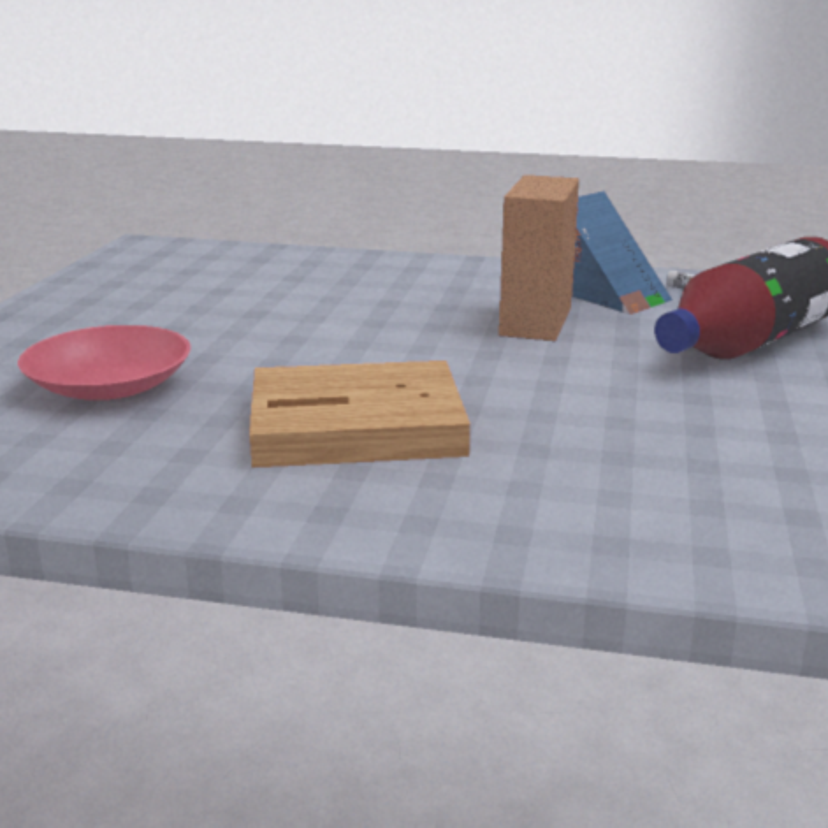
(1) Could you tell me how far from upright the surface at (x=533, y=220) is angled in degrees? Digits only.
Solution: 0
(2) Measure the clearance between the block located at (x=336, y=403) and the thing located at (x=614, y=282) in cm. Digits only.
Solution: 22.7
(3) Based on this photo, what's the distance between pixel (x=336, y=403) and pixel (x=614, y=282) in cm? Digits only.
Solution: 33.0
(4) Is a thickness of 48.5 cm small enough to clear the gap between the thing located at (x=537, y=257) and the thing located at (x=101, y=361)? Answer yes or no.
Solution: no
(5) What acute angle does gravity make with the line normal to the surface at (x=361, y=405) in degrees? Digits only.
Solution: 0
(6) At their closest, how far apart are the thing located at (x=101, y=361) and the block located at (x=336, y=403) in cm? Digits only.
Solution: 5.1
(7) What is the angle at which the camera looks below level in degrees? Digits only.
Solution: 25
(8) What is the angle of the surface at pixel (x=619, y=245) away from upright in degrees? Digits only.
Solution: 46
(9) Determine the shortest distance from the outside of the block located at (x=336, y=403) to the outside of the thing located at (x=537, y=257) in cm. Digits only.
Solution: 11.7
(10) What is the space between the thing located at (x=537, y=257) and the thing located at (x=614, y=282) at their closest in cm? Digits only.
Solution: 2.7
